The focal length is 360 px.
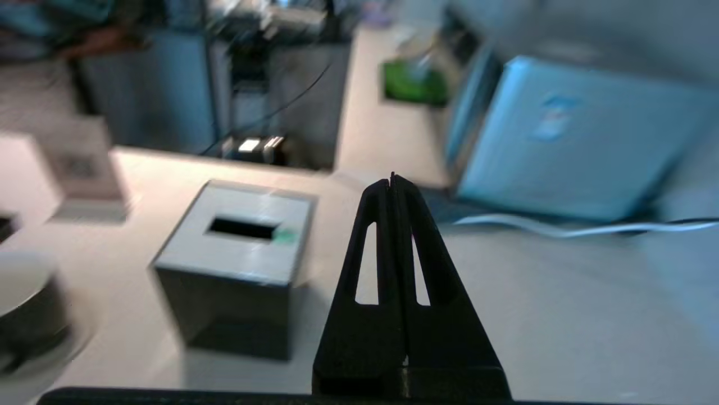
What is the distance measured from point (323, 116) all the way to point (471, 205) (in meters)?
1.236

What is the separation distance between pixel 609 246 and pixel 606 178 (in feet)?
0.420

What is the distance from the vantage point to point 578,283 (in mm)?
586

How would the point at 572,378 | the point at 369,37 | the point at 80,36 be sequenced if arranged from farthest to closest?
1. the point at 369,37
2. the point at 80,36
3. the point at 572,378

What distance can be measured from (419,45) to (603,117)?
994 millimetres

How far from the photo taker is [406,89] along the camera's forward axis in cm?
110.0

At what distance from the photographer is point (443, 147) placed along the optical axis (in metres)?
0.766

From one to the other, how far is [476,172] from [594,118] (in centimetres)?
20.1

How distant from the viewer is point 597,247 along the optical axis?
0.663 meters

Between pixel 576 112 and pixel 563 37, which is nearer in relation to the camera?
pixel 576 112

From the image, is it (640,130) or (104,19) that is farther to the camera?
(104,19)

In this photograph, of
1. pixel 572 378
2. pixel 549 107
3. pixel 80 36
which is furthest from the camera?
pixel 80 36

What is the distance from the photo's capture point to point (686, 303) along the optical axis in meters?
0.582

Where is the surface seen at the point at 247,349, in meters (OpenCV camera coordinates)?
(-0.129, 0.162, 0.409)

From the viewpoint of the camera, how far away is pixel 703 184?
0.605m

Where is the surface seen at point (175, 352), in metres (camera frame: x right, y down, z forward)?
(-0.212, 0.167, 0.409)

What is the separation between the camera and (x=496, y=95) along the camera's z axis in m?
0.568

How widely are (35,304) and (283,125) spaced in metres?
1.508

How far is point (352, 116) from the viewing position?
3.098 ft

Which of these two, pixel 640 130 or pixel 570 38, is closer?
pixel 640 130

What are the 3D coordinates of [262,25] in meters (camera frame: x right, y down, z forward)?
(-0.367, -0.660, 1.331)

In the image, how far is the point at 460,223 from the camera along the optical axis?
25.94 inches

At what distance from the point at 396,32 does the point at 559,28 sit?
851mm
